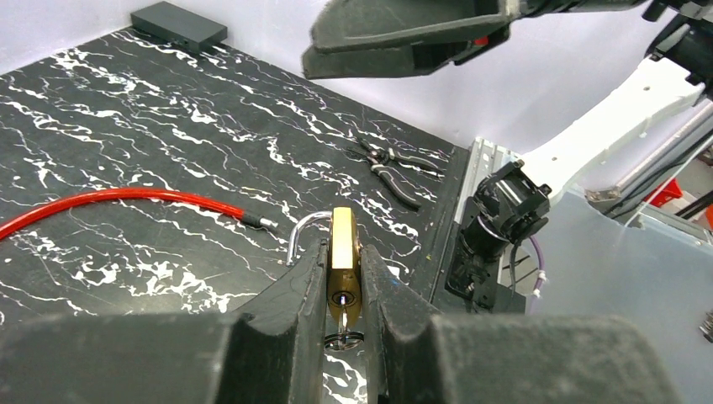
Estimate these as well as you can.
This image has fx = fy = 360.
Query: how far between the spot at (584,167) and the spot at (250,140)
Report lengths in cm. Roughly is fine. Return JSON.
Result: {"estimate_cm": 48}
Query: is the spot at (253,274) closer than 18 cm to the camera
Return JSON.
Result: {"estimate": false}
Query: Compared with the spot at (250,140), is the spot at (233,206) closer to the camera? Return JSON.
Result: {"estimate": true}
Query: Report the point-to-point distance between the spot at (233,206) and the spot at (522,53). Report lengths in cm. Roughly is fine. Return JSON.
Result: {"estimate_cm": 54}
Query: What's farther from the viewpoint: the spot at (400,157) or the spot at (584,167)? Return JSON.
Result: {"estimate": "spot at (400,157)"}
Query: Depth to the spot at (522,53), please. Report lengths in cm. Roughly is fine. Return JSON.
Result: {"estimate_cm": 62}
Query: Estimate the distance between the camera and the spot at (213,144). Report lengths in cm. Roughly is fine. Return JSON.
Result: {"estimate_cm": 57}
